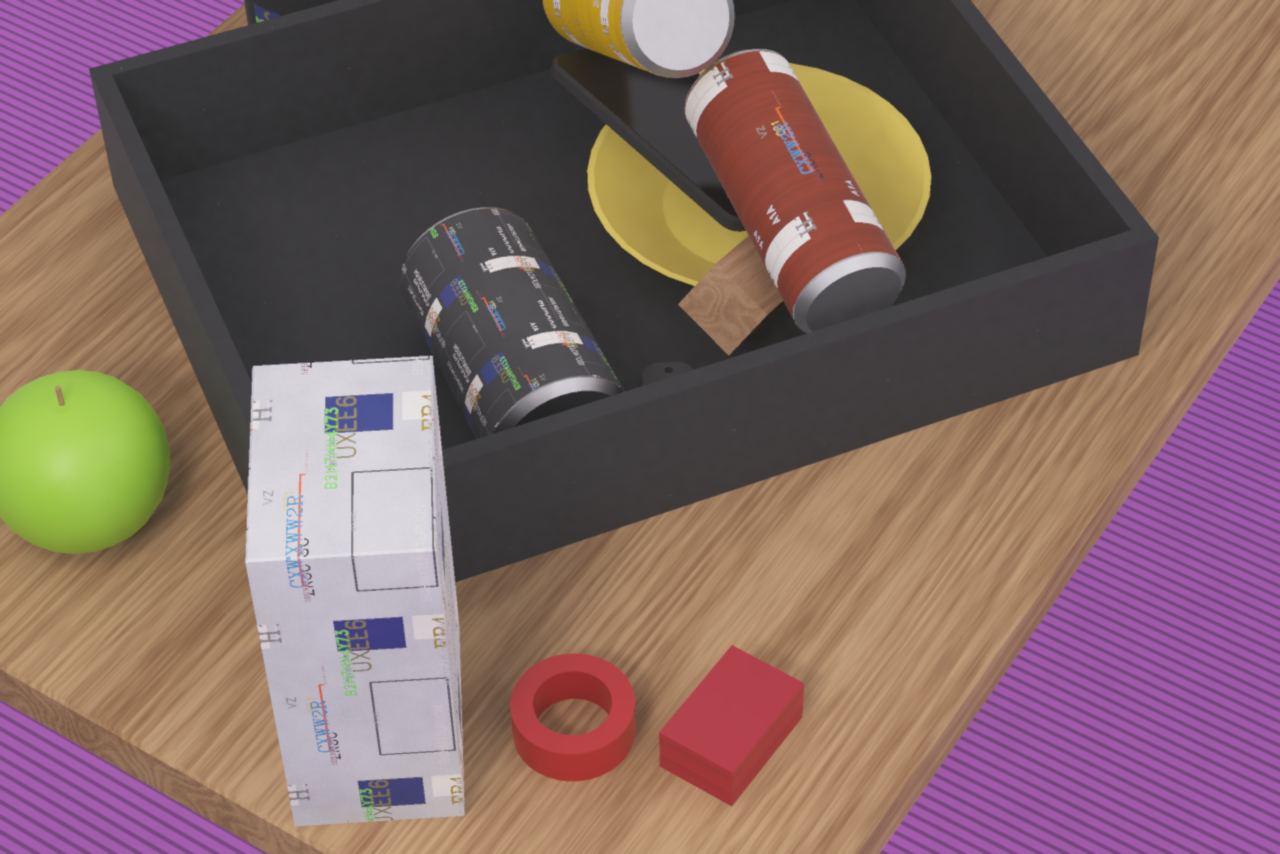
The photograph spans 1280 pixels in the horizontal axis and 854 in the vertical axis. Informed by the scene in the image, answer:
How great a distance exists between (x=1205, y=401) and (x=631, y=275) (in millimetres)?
1302

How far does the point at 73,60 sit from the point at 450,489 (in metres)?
1.813

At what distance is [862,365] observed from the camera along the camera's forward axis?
119.5cm

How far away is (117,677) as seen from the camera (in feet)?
3.791

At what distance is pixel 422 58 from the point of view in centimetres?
136.7

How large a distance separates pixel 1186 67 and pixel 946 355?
11.11 inches

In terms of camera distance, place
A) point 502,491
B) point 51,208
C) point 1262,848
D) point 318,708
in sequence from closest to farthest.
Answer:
1. point 318,708
2. point 502,491
3. point 51,208
4. point 1262,848

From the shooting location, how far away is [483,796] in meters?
1.113

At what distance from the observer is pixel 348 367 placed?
1043 millimetres

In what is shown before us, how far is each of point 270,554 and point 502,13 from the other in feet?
1.518

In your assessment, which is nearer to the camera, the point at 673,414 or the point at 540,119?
the point at 673,414

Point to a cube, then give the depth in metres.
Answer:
(733, 297), 1.225 metres

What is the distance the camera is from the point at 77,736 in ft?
3.812

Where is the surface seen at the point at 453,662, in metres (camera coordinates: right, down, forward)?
(-0.073, 0.092, 1.081)

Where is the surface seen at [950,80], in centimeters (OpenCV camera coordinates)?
(15.1, -16.9, 135.5)

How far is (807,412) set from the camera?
1.203m

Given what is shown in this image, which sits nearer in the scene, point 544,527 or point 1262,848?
point 544,527

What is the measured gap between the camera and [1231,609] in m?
2.342
